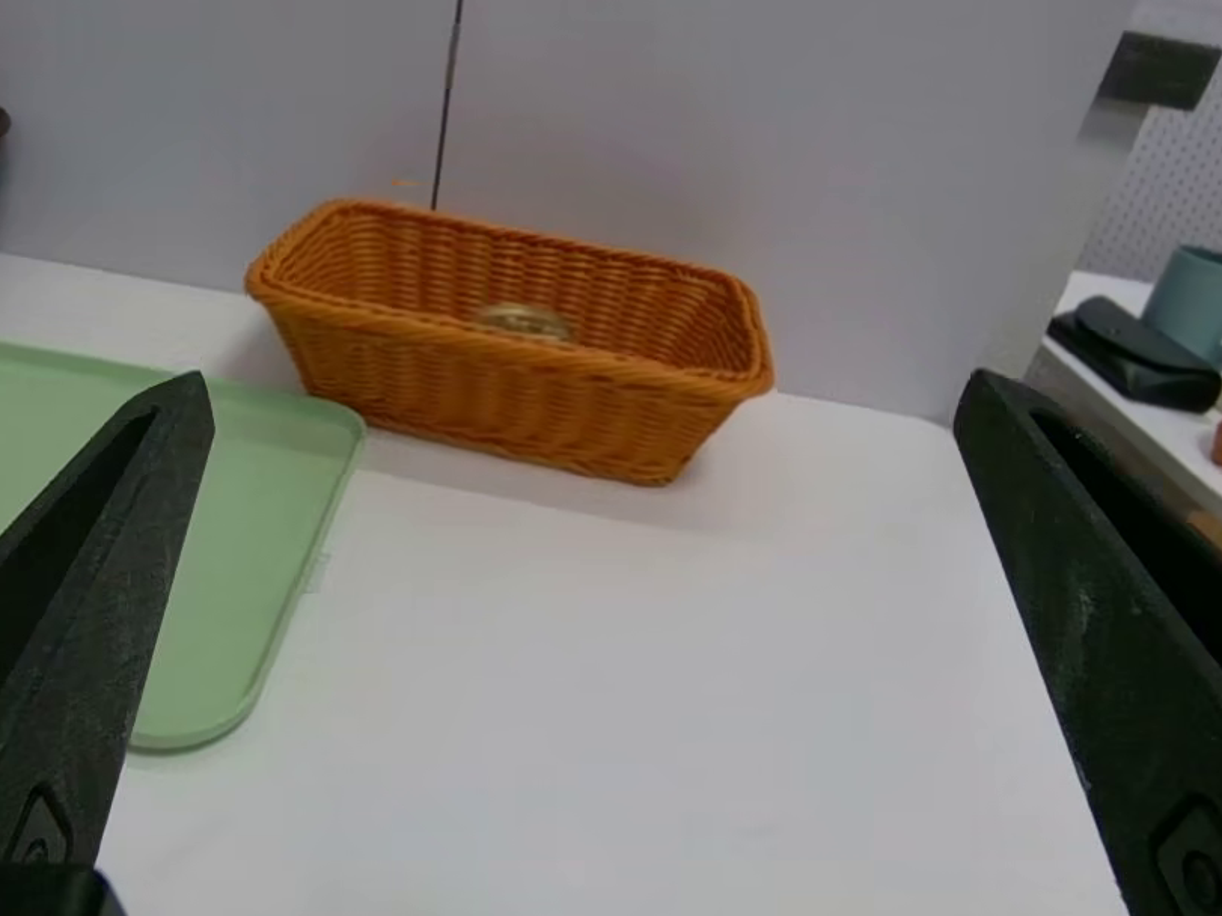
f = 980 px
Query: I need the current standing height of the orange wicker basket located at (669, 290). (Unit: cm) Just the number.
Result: 8.7
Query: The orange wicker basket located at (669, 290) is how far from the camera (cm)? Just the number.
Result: 66.0
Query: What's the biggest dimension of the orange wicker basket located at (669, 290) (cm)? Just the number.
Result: 26.9
